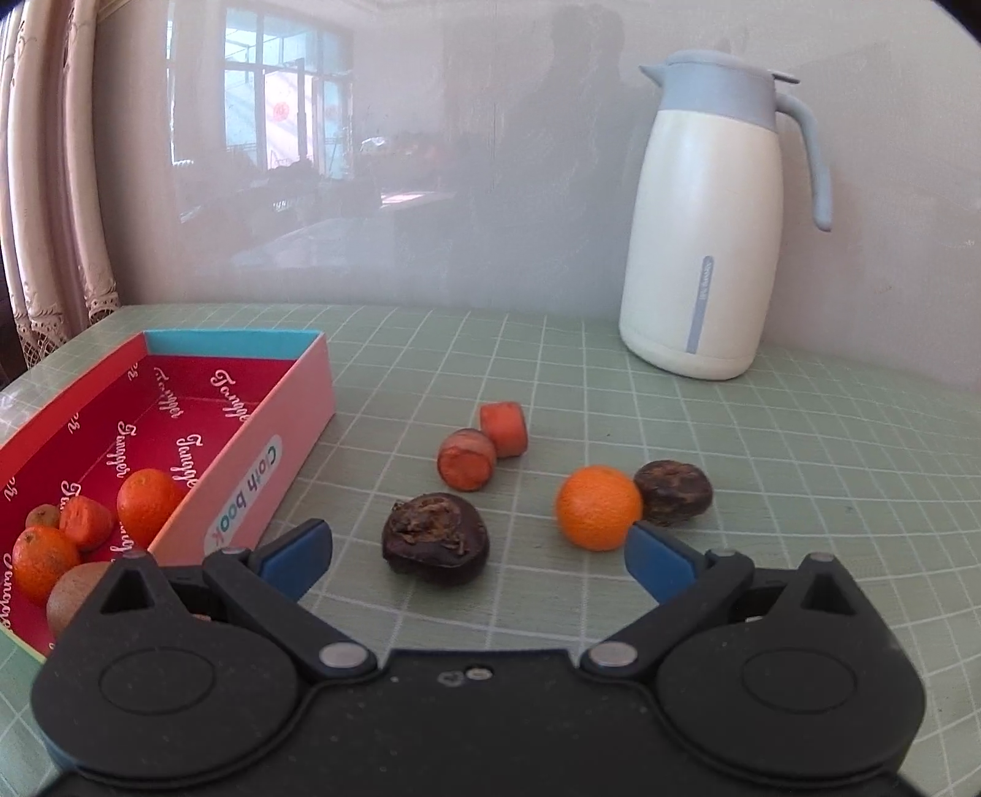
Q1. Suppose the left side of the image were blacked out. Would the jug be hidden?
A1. No.

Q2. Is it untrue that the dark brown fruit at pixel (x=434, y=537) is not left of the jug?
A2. Yes.

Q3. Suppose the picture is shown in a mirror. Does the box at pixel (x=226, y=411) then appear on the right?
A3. Yes.

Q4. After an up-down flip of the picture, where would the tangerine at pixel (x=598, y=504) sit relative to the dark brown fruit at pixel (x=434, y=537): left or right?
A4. Right.

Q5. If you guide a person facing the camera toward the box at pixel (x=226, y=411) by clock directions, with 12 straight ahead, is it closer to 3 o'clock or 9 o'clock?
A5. 3 o'clock.

